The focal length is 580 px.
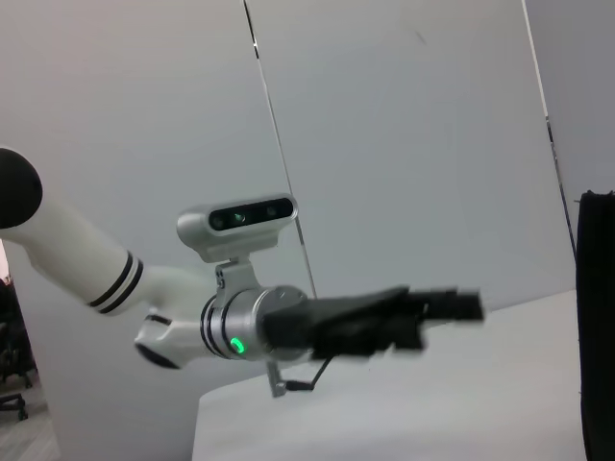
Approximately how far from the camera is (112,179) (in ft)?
2.82

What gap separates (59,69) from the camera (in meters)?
0.84

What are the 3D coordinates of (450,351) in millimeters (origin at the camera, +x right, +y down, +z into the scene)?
(189, 167, 812)

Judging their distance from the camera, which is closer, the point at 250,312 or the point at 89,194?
the point at 250,312

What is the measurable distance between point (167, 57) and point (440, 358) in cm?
58.1

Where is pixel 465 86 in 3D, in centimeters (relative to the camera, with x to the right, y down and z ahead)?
(23.4, -22.4, 90.6)

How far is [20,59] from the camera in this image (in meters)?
0.84

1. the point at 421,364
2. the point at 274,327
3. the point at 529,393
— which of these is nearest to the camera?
the point at 274,327

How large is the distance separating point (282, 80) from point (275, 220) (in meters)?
0.42

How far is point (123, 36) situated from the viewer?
2.794ft

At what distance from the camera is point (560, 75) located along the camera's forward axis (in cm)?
88.2

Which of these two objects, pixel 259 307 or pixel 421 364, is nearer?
pixel 259 307

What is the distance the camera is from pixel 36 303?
860 millimetres

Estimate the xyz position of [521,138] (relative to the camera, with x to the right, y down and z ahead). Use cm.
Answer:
(32.5, -14.6, 92.0)

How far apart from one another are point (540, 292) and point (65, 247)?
726mm

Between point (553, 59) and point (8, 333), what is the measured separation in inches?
135.11

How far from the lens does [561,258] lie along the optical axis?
0.94m

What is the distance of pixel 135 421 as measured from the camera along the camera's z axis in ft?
2.90

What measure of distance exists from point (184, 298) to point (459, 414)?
314mm

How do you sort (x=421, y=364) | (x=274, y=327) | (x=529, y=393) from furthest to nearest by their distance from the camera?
(x=421, y=364) → (x=529, y=393) → (x=274, y=327)

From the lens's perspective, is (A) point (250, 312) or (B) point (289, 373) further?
(B) point (289, 373)

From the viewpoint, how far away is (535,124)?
3.024ft

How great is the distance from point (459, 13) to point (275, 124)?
331 mm
